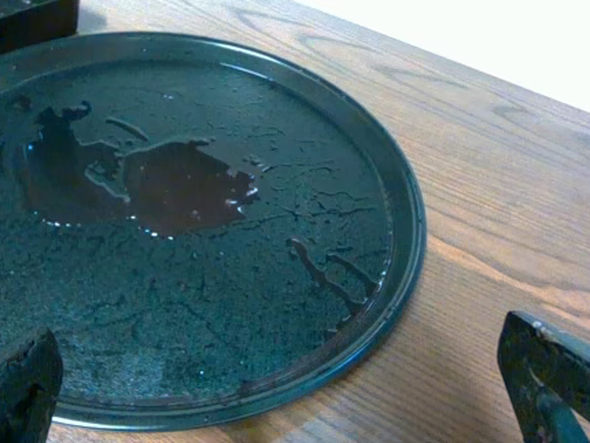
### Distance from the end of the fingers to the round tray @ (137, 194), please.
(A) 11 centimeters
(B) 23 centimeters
(B)

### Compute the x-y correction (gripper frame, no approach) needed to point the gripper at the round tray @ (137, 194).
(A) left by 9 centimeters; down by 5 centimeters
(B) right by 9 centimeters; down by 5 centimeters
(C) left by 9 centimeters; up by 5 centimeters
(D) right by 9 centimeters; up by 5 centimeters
(A)

